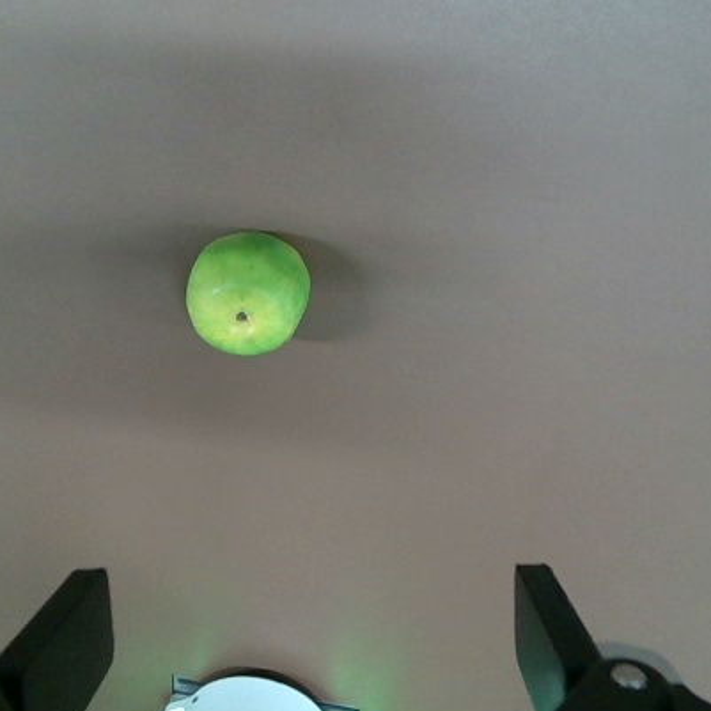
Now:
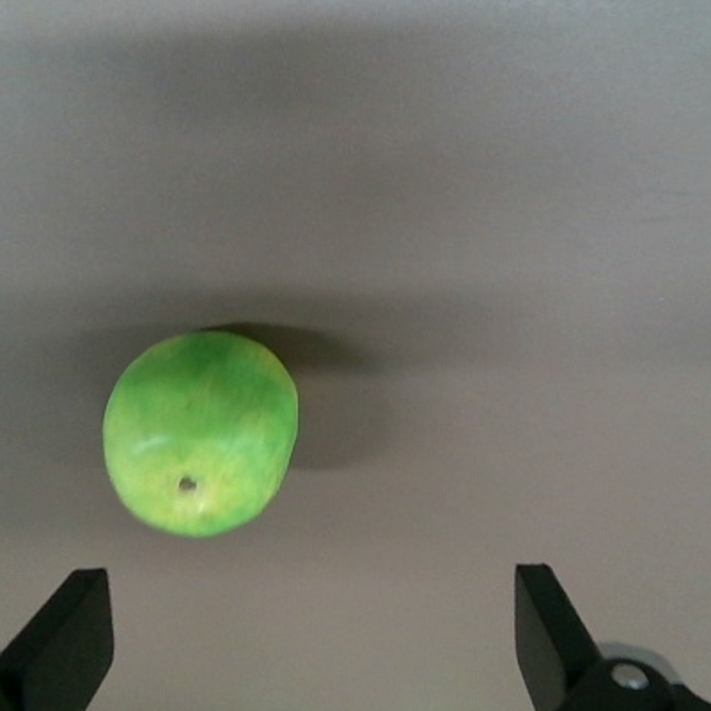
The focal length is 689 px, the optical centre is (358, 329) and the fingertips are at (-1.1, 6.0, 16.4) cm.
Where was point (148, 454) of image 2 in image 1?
[221, 293]
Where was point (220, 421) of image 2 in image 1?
[268, 278]
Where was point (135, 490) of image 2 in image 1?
[209, 316]
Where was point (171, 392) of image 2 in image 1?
[240, 258]
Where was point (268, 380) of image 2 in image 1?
[297, 264]
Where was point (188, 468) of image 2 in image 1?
[245, 305]
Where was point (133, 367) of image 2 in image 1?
[213, 244]
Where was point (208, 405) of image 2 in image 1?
[262, 268]
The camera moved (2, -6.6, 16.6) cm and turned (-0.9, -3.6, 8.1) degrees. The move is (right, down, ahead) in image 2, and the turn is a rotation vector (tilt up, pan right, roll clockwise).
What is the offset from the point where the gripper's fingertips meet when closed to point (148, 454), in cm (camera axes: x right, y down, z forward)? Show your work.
In image 1: (221, 293)
Lens distortion: small
Corrected for the turn = (221, 293) rotated by (0.9, 3.6, -8.1) degrees = (261, 299)
Parallax in y = 299 - 454 = -155 px
Pixels from centre = 299 - 329 = -30 px
Depth = (focal length * move down - pixels from centre * move ahead) / parallax = (689 * (-6.6) - (-30) * 16.6) / (-155) = (-4547.4 - (-498)) / (-155) = -4049.4 / (-155) = 26.1 cm
Right of the camera = (x - centre x) * depth / focal length = (148 - 358) * 26.1 / 689 = -8.0 cm
Down from the camera = (y - centre y) * depth / focal length = (454 - 329) * 26.1 / 689 = 4.7 cm
Offset = (right, down, depth) - fingertips = (-8.0, 4.7, 26.1) - (-1.1, 6.0, 16.4) = (-6.9, -1.3, 9.7) cm
Between the fingers? no
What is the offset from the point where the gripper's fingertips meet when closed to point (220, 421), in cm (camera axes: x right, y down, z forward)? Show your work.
In image 1: (268, 278)
Lens distortion: small
Corrected for the turn = (268, 278) rotated by (0.9, 3.6, -8.1) degrees = (305, 278)
Parallax in y = 278 - 421 = -143 px
Pixels from centre = 278 - 329 = -51 px
Depth = (focal length * move down - pixels from centre * move ahead) / parallax = (689 * (-6.6) - (-51) * 16.6) / (-143) = (-4547.4 - (-846.6)) / (-143) = -3700.8 / (-143) = 25.9 cm
Right of the camera = (x - centre x) * depth / focal length = (220 - 358) * 25.9 / 689 = -5.2 cm
Down from the camera = (y - centre y) * depth / focal length = (421 - 329) * 25.9 / 689 = 3.5 cm
Offset = (right, down, depth) - fingertips = (-5.2, 3.5, 25.9) - (-1.1, 6.0, 16.4) = (-4.1, -2.5, 9.5) cm
Between the fingers? no
